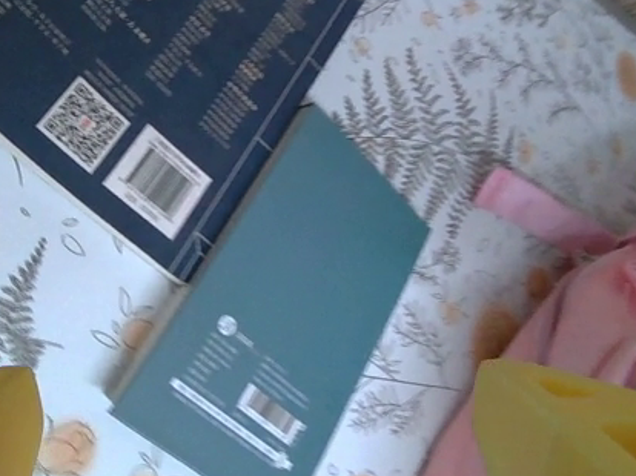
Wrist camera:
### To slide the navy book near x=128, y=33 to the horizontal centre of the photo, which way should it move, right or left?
right

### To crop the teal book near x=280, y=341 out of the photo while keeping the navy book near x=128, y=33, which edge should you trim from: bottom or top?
bottom

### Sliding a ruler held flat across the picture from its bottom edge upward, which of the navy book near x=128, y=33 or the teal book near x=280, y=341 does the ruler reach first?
the teal book

